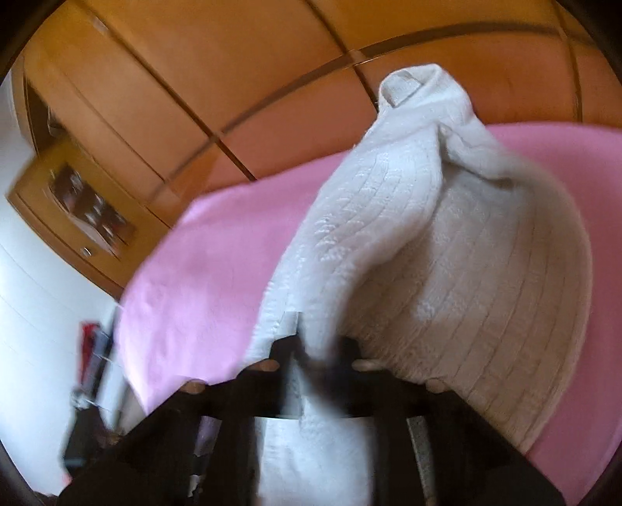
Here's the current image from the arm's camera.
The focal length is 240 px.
point (274, 199) range from camera (inches): 17.8
point (363, 402) range from camera (inches): 2.5
point (136, 320) range from camera (inches): 19.2
point (185, 392) range from camera (inches): 2.4
point (133, 167) range from camera (inches): 28.1
point (246, 390) range from camera (inches): 2.5
point-to-point distance point (274, 199)–point (185, 392) (inches): 16.6
